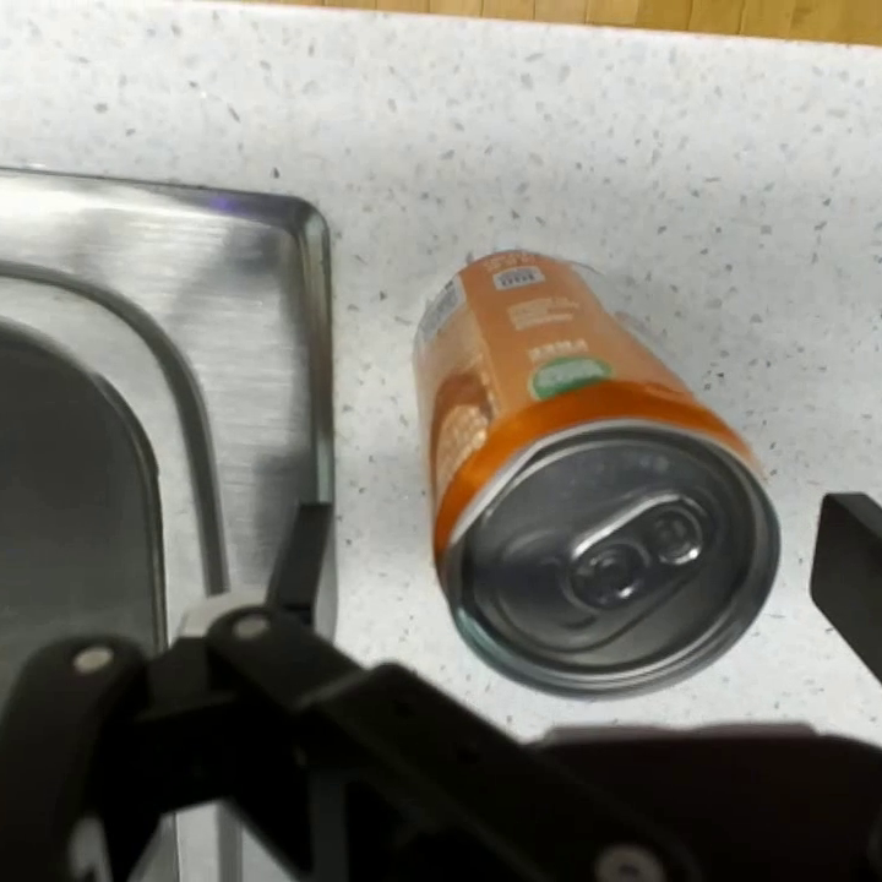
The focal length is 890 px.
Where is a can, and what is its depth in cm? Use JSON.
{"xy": [602, 510], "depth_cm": 14.3}
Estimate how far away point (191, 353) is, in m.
0.234
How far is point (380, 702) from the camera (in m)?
0.092
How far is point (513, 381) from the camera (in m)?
0.155
